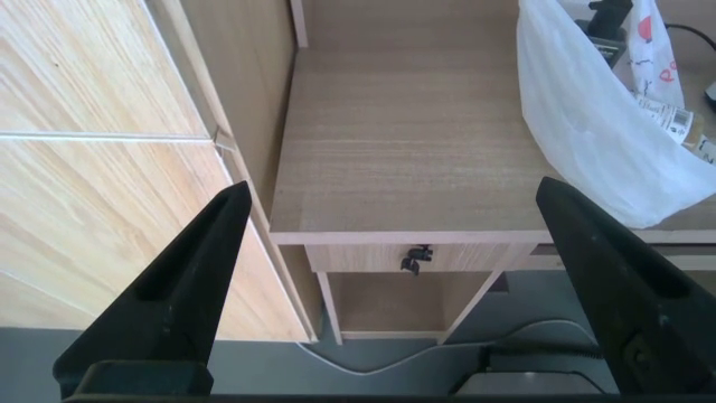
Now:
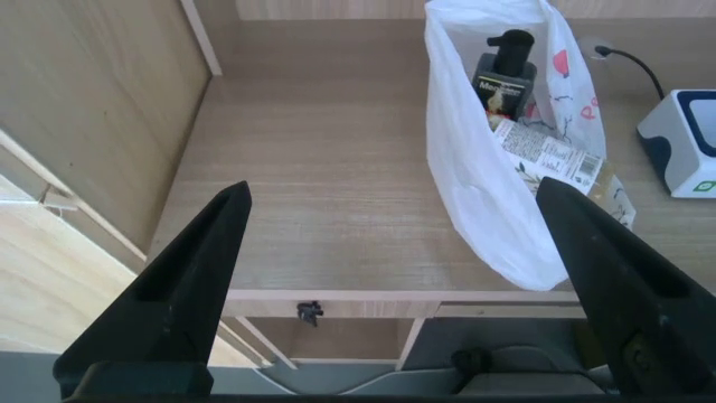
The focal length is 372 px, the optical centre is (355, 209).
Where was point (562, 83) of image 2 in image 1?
[644, 48]
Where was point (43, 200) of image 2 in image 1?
[215, 139]
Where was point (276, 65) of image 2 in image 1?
[357, 38]
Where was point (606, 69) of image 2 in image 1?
hidden
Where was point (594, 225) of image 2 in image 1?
on the gripper
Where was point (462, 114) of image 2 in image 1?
[579, 67]
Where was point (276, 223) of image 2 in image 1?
[388, 175]
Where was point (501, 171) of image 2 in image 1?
[627, 111]
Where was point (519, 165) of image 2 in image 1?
hidden
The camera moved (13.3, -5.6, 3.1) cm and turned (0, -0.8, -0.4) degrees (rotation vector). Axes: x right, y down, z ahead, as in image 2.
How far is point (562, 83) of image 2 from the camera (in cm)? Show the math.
In image 1: (644, 48)
Lens distortion: small
With the camera's turn undone = (644, 48) rotated by (0, 0.8, 0.4) degrees = (654, 48)
Shift in x = 654 - 562 = 92 px
Pixels from centre = 654 - 355 = 299 px
Depth = (focal length * move right - pixels from centre * move ahead) / shift = (372 * 13.3 - 299 * 3.1) / 92 = (4947.6 - 926.9) / 92 = 4020.7 / 92 = 43.7 cm
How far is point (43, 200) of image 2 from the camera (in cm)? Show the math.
In image 1: (215, 139)
Lens distortion: small
With the camera's turn undone = (215, 139) rotated by (0, 0.8, 0.4) degrees = (221, 138)
Shift in x = 221 - 43 = 178 px
Pixels from centre = 221 - 355 = -134 px
Depth = (focal length * move right - pixels from centre * move ahead) / shift = (372 * 13.3 - (-134) * 3.1) / 178 = (4947.6 - (-415.4)) / 178 = 5363 / 178 = 30.1 cm
